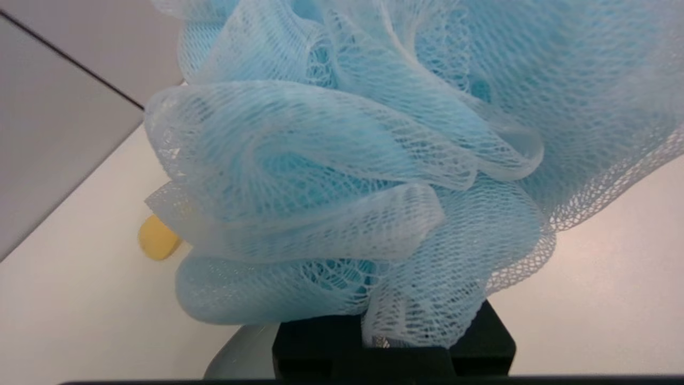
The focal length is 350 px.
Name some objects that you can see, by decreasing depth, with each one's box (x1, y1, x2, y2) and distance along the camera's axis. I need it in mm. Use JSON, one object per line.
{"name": "yellow round object", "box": [138, 215, 181, 260], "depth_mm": 330}
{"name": "gray object", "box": [0, 18, 142, 261], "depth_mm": 292}
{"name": "gray object", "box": [0, 0, 182, 104], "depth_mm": 291}

